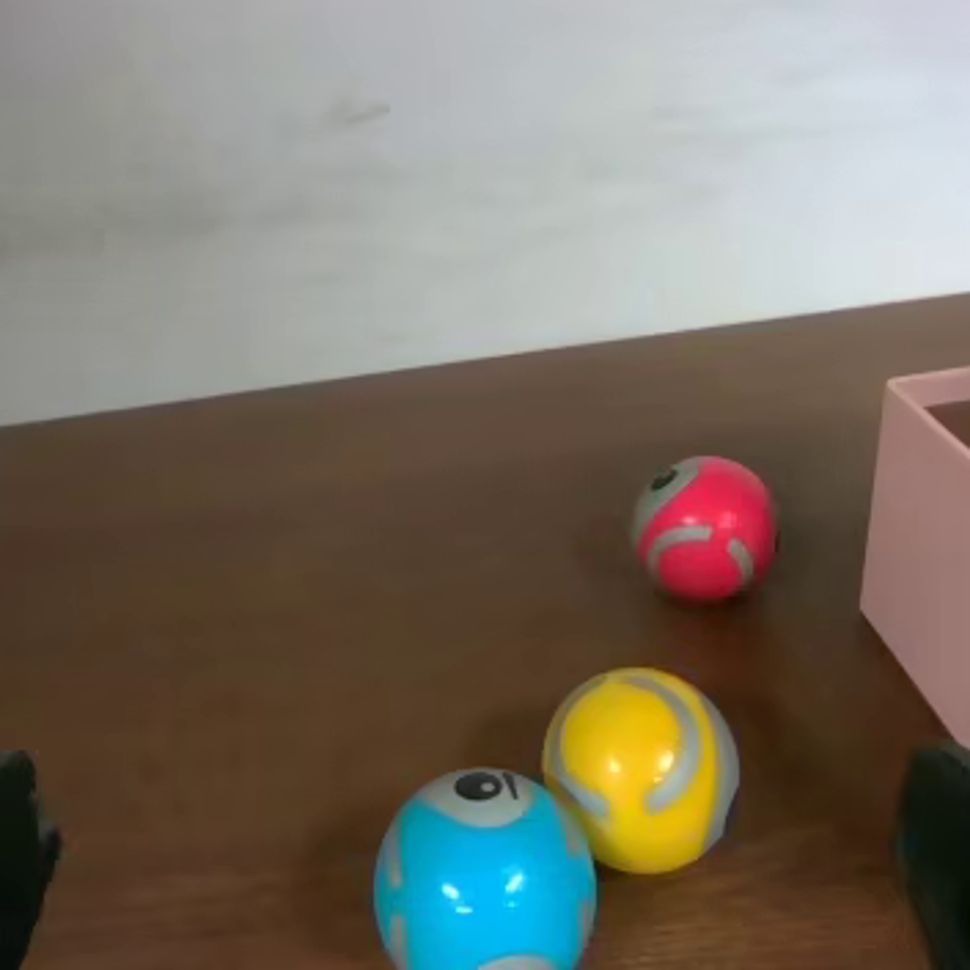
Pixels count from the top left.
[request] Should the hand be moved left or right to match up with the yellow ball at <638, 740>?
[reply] right
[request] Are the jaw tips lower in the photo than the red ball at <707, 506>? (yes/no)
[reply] yes
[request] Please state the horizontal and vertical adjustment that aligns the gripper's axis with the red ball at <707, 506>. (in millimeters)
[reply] right 88 millimeters, then down 92 millimeters
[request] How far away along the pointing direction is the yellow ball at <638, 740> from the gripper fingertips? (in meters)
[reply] 0.121 meters
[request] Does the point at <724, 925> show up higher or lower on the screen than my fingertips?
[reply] lower
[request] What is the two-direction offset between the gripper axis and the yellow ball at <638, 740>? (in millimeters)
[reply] right 44 millimeters, then down 104 millimeters
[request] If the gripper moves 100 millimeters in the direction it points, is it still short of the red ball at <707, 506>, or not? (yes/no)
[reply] yes
